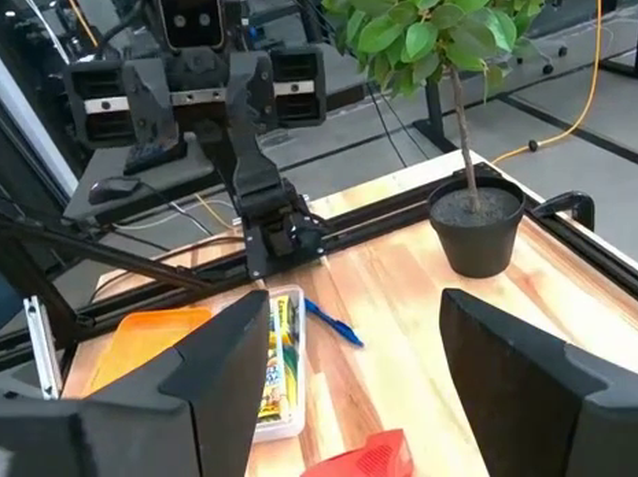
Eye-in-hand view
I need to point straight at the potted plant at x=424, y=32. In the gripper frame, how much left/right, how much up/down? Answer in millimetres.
78 millimetres right, then 80 millimetres up
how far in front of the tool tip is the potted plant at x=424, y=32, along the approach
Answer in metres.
About 0.314 metres
